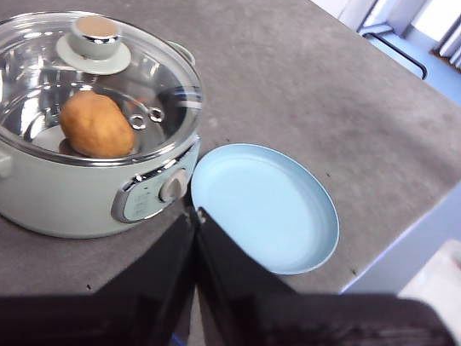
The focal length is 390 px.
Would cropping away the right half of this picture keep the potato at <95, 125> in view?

Yes

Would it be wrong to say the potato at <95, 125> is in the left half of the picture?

No

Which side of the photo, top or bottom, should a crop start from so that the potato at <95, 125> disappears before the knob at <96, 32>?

Bottom

